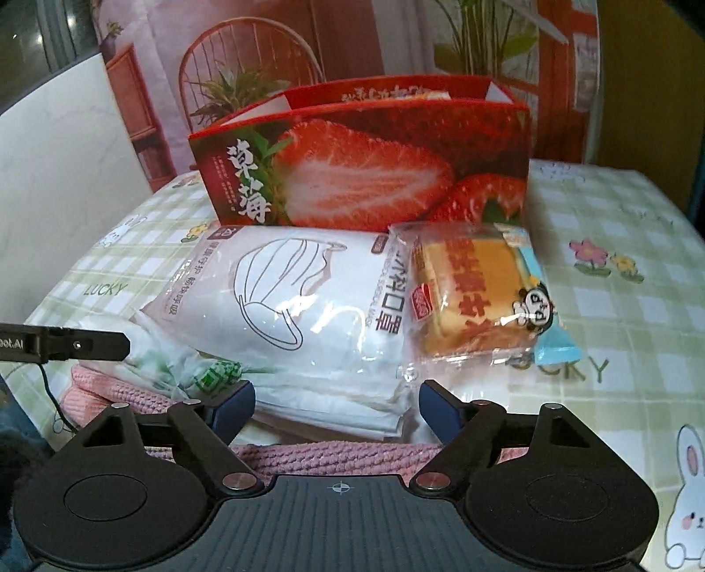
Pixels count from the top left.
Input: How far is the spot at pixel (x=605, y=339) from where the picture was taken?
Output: 179mm, roughly.
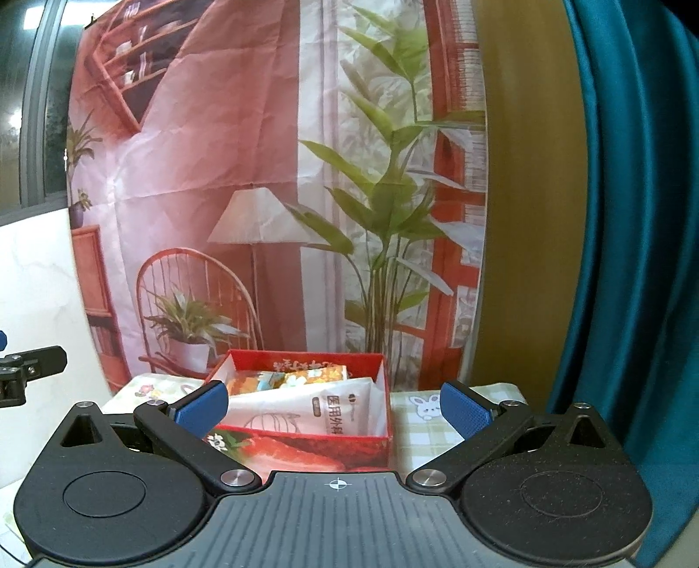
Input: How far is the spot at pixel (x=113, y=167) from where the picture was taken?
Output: 743mm, roughly.
